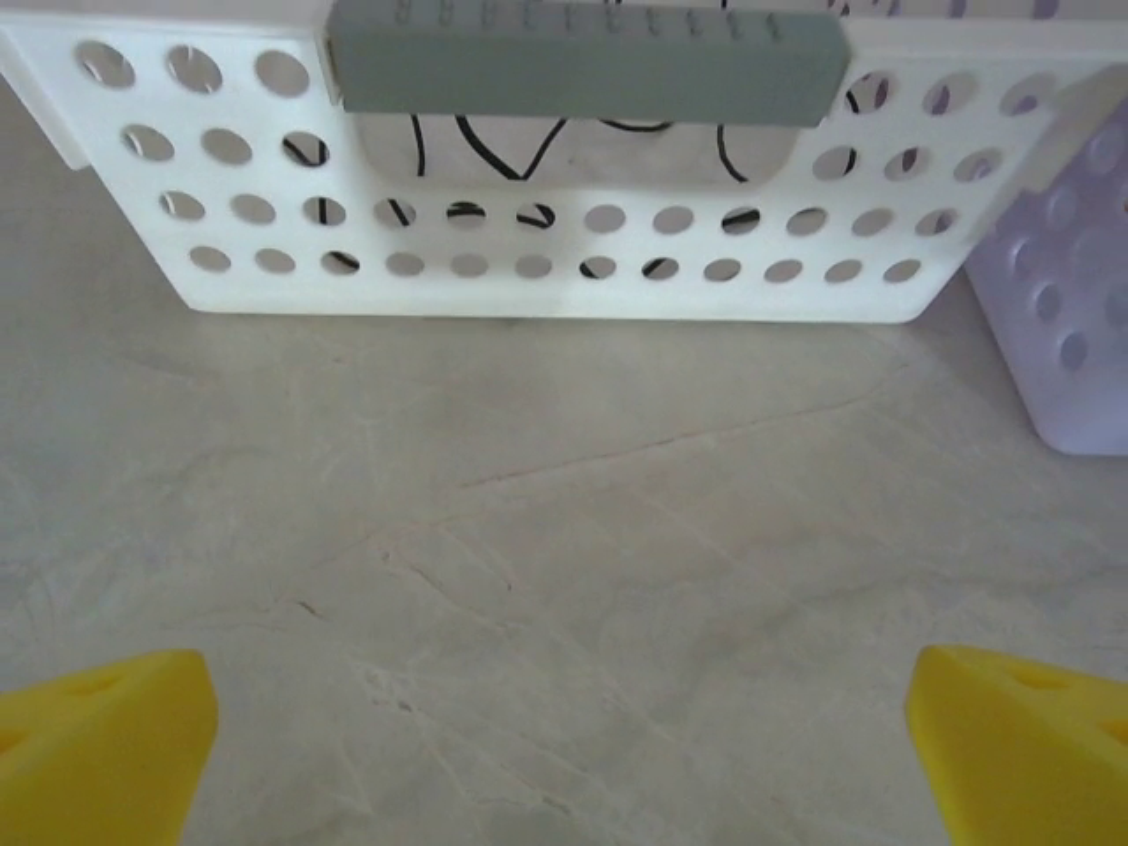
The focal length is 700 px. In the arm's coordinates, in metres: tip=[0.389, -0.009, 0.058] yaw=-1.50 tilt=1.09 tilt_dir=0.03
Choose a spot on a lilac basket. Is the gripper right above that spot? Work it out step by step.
Lilac basket: pixel (1047, 274)
Going straight down, the gripper lands at: (544, 748)
Error right in the image ≈ 0.112 m
Error up in the image ≈ 0.090 m
Image right, in the arm's axes = (cos(yaw), sin(yaw)) = (cos(-1.50), sin(-1.50)) = (0.071, -0.997)
Image up, in the arm's axes = (-sin(yaw), cos(yaw)) = (0.997, 0.071)
Move = error right × image right + error up × image up = 0.112 × (0.071, -0.997) + 0.090 × (0.997, 0.071) = (0.098, -0.105) m
New position = tip + move = (0.389, -0.009) + (0.098, -0.105) = (0.487, -0.114) m
Length of the move = √(0.098² + (-0.105)²) = 0.144 m
Lined up (within 0.02 m)? 0.144 ≥ 0.02, so no
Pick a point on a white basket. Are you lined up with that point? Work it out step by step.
White basket: pixel (996, 92)
Going straight down, the gripper lands at: (544, 748)
Error right in the image ≈ 0.073 m
Error up in the image ≈ 0.089 m
Image right, in the arm's axes = (cos(yaw), sin(yaw)) = (cos(-1.50), sin(-1.50)) = (0.071, -0.997)
Image up, in the arm's axes = (-sin(yaw), cos(yaw)) = (0.997, 0.071)
Move = error right × image right + error up × image up = 0.073 × (0.071, -0.997) + 0.089 × (0.997, 0.071) = (0.094, -0.066) m
New position = tip + move = (0.389, -0.009) + (0.094, -0.066) = (0.483, -0.075) m
Length of the move = √(0.094² + (-0.066)²) = 0.115 m
Lined up (within 0.02 m)? 0.115 ≥ 0.02, so no
